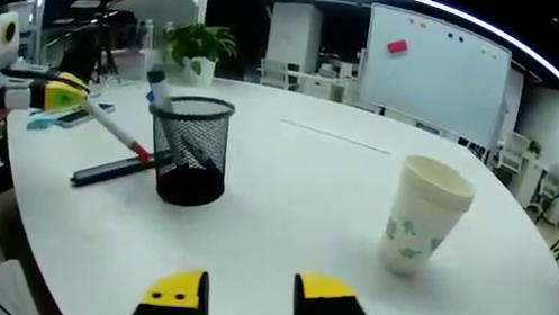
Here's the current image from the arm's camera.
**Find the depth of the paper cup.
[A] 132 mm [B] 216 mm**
A

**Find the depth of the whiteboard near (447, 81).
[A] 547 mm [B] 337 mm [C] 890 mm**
C

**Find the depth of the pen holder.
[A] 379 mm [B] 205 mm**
B

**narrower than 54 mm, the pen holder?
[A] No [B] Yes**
A

